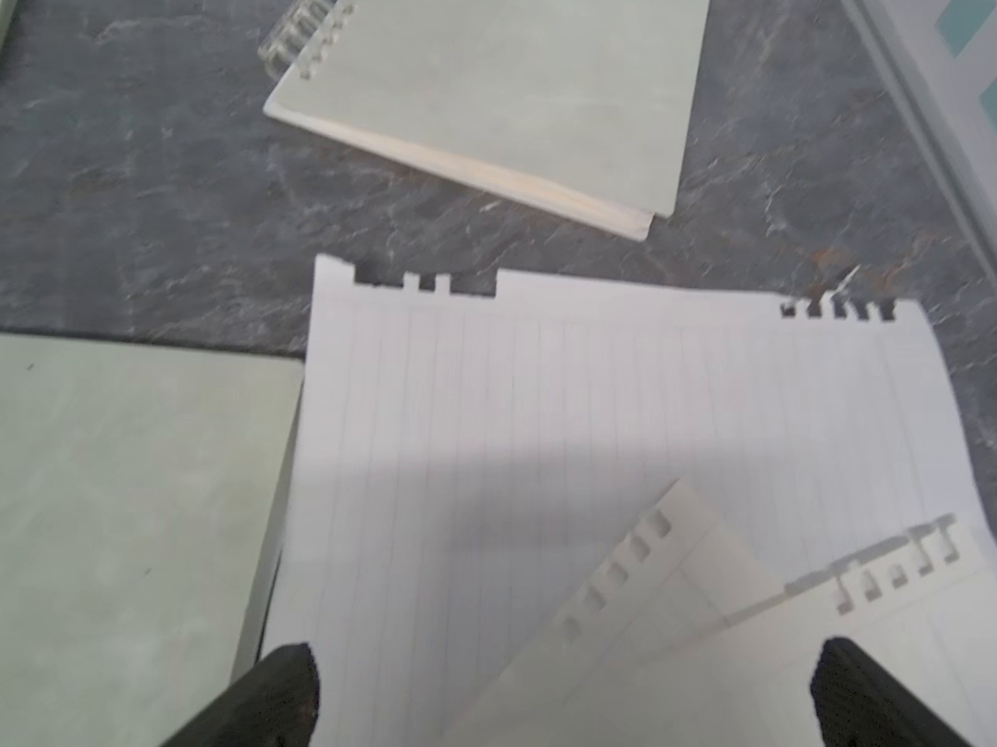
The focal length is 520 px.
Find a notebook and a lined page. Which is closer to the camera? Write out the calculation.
Notebook: pixel (493, 62), depth ≈ 21.1 cm
Lined page: pixel (504, 420), depth ≈ 15.8 cm
Depths: 15.8 < 21.1
Closer: lined page
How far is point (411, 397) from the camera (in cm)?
15.7
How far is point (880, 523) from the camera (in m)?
0.162
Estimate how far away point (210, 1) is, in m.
0.217
